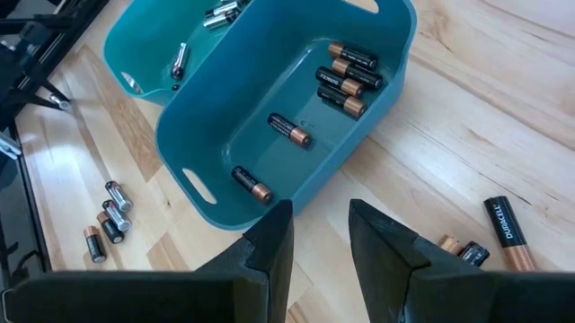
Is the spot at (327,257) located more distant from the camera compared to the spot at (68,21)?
no
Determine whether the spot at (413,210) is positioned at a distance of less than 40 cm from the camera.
yes
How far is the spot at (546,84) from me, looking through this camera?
20.8 cm
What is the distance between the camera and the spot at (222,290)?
3.5 cm
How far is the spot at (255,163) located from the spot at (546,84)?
24.2 cm
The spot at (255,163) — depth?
29.3 cm
